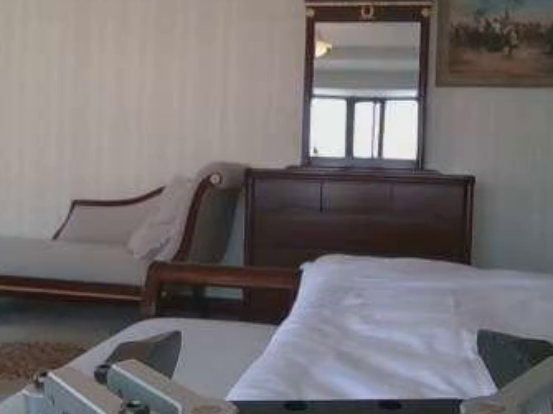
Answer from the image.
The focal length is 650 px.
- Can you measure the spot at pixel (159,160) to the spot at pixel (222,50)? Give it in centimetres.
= 75
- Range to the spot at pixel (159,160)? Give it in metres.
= 3.91
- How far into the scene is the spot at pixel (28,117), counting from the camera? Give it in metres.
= 4.05
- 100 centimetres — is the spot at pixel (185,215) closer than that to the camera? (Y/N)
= N.
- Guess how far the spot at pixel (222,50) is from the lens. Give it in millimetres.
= 3814
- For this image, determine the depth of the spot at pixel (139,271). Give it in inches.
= 127
